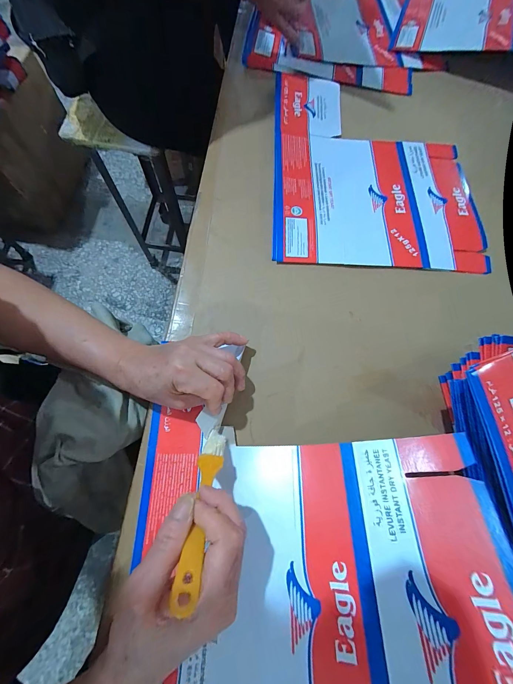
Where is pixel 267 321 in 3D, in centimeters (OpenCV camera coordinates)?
(1.3, -2.5, 34.0)

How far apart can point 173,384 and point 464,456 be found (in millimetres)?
243

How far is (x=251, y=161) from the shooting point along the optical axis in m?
0.417

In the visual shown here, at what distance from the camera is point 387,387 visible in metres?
0.311

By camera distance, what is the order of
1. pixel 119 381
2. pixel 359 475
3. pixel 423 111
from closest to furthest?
pixel 359 475, pixel 119 381, pixel 423 111

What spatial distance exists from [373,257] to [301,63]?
400 mm

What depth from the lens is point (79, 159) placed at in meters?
1.109

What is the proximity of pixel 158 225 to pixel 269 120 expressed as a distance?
908mm

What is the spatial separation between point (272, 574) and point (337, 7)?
935mm

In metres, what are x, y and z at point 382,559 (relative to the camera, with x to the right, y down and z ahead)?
(0.095, 0.163, 0.207)

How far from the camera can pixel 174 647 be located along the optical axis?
0.512 ft

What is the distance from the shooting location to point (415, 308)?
34.5 centimetres

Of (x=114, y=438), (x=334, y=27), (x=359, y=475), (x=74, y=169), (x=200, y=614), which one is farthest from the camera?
(x=74, y=169)

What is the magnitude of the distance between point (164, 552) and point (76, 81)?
0.715 metres

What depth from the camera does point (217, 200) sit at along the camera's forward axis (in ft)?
1.275

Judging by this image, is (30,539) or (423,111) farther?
(423,111)

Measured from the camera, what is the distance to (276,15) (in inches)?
17.14

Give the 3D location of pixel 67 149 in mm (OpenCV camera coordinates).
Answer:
(-715, -728, 1041)

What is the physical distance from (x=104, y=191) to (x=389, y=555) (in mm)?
1508

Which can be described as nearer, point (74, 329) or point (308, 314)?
point (74, 329)

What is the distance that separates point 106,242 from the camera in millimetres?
1149

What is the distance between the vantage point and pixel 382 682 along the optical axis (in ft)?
0.572

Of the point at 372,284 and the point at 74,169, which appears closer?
the point at 372,284
